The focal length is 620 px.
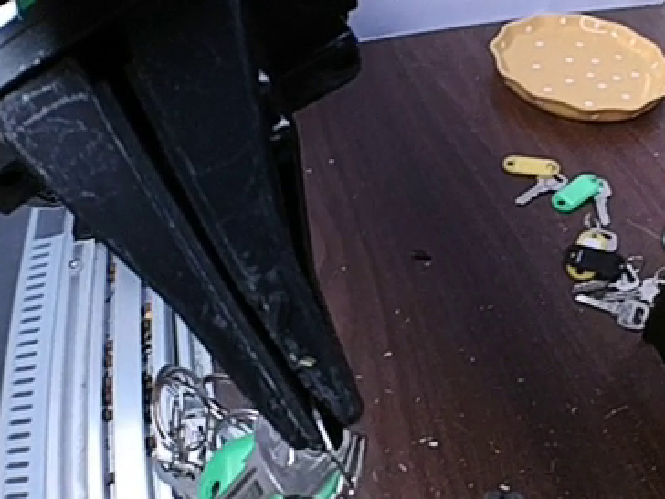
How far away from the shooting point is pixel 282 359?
10.4cm

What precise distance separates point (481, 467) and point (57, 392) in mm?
284

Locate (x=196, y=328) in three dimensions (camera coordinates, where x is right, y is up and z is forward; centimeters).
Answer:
(-2.3, -1.3, 10.1)

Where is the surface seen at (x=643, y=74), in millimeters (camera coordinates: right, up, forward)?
(324, 180, 571)

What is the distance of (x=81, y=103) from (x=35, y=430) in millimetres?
358

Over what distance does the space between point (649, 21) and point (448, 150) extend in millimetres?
387

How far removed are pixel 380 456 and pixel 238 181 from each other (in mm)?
295

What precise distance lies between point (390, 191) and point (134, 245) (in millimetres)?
420

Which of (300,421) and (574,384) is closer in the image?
(300,421)

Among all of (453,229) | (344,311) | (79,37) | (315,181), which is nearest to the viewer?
(79,37)

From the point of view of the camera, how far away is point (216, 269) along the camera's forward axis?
10.1cm

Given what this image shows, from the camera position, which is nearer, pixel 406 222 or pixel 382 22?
pixel 406 222

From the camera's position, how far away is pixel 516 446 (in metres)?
0.350

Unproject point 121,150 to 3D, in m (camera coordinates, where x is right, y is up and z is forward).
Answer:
(-0.034, 0.015, 0.096)

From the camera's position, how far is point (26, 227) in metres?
0.511

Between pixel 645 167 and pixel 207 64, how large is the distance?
0.502m

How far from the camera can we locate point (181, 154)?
9.7 cm

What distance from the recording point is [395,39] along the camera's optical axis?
67.2 centimetres

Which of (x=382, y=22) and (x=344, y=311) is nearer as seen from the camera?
(x=344, y=311)

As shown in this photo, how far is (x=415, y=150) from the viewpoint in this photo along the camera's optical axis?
1.766ft

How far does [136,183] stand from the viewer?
97mm

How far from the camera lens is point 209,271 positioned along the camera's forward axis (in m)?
0.100

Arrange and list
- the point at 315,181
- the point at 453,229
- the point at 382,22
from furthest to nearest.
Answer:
the point at 382,22, the point at 315,181, the point at 453,229
